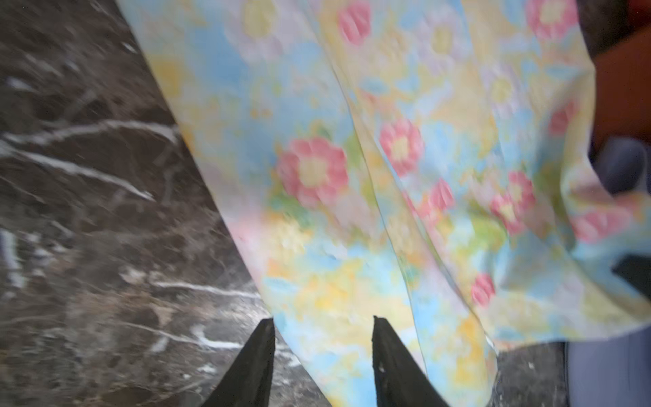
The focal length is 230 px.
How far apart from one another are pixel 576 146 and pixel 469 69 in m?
0.115

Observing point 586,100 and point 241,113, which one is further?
point 586,100

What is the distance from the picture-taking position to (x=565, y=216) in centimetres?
21.1

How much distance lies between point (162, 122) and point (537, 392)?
468 millimetres

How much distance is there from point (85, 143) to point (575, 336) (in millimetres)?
421

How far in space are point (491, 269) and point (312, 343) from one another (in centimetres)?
18.1

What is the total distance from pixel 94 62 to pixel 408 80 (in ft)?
0.769

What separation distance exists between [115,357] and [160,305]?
0.048 m

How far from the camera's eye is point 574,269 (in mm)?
200

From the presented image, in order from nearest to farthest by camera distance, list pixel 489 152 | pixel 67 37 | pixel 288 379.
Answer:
pixel 67 37, pixel 288 379, pixel 489 152

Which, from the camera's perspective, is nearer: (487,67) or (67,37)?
(67,37)

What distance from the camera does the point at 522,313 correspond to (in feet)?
0.708

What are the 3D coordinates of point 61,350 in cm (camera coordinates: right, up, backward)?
(-19.0, -10.1, -16.5)

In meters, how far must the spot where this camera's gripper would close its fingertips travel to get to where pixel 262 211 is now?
0.095

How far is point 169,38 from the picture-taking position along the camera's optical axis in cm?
15.3

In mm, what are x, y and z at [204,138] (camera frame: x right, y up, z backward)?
(-84, 42, -161)

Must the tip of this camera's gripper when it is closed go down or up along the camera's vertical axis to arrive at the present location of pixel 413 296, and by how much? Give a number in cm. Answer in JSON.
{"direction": "down", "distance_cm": 1.9}

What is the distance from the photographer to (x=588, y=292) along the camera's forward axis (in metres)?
0.197

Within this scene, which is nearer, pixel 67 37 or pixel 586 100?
pixel 67 37

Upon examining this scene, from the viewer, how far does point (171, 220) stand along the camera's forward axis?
17.2 centimetres

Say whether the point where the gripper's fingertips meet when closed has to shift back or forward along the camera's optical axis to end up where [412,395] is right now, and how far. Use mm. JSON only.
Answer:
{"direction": "back", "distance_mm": 36}

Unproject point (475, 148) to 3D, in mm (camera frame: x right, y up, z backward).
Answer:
(148, 49, -220)

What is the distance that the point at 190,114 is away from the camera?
0.522 ft

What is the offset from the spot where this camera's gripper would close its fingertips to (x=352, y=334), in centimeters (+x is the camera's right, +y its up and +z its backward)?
(2.4, -5.2, -9.3)

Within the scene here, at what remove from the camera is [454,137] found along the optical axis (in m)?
0.214

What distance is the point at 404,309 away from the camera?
7.10 inches

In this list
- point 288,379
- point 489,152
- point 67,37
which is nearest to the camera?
point 67,37
